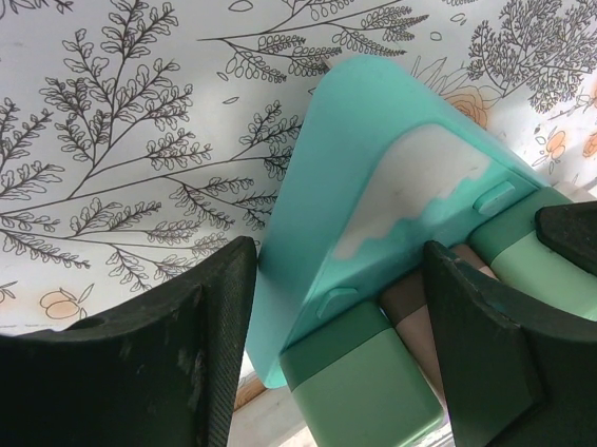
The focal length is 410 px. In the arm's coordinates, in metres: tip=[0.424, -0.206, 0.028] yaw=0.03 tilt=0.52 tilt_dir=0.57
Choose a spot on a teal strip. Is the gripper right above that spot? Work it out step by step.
Teal strip: at (359, 183)
Spot straight below the gripper: (337, 246)
Gap right in the image ≈ -0.007 m (as if seen from straight overhead; perspective puts the point's pixel right of the landing spot)
Gap up in the image ≈ 0.044 m
Image right, in the arm's axes = (cos(yaw), sin(yaw)) = (cos(0.03), sin(0.03)) = (1.000, 0.030)
Image up, in the arm's axes = (-sin(yaw), cos(yaw)) = (-0.030, 1.000)
Move = gap right × image right + gap up × image up = -0.007 × (1.000, 0.030) + 0.044 × (-0.030, 1.000) = (-0.008, 0.044) m
New position = tip + move = (0.424, -0.206) + (-0.008, 0.044) = (0.416, -0.162) m
Length of the move = √((-0.008)² + 0.044²) = 0.045 m
Lined up (within 0.02 m)? 0.045 ≥ 0.02, so no
